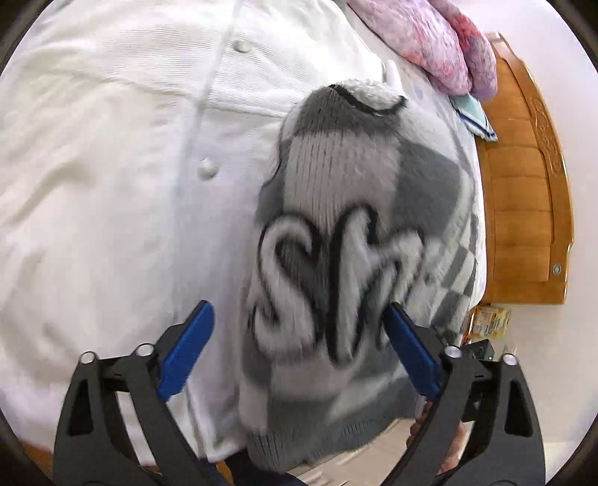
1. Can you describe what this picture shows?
A gripper with blue-padded fingers is near a fuzzy grey-and-white checked knit item with raised lettering, beside a white buttoned garment on what looks like a bed, with pink patterned fabric and a wooden headboard or footboard in the background.
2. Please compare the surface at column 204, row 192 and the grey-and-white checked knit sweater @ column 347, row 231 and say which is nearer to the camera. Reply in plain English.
The grey-and-white checked knit sweater @ column 347, row 231 is in front.
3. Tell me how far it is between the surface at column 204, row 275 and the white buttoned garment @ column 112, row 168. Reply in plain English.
approx 9.5 centimetres
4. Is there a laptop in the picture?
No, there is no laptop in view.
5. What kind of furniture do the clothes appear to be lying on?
The clothes appear to be lying on a bed.
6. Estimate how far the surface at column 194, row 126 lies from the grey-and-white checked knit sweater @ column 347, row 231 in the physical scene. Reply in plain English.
~12.7 centimetres
